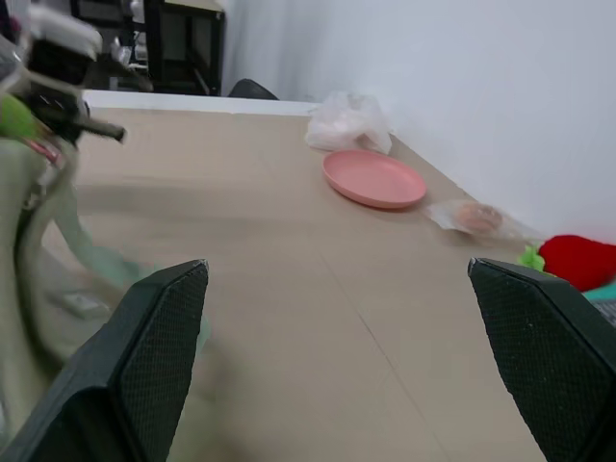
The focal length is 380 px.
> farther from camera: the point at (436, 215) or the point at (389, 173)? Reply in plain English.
My answer is the point at (389, 173).
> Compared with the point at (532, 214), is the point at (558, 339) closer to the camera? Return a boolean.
true
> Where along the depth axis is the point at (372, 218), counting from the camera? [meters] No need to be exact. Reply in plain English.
The camera is 0.60m from the point at (372, 218).
